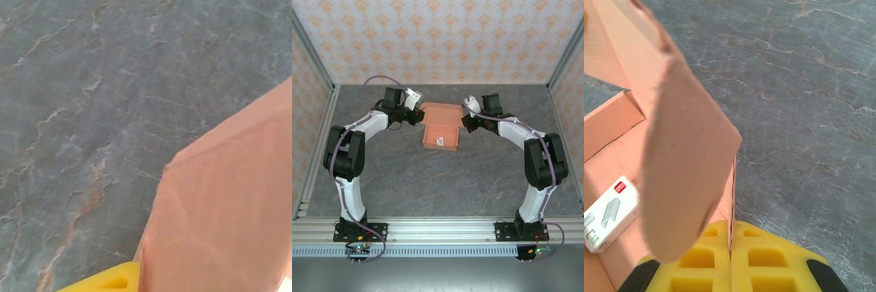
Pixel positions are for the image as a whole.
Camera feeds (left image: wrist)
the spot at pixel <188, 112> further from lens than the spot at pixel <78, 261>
yes

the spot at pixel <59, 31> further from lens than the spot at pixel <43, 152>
yes

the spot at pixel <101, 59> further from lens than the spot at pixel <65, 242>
yes

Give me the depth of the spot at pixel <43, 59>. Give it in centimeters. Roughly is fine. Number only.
23

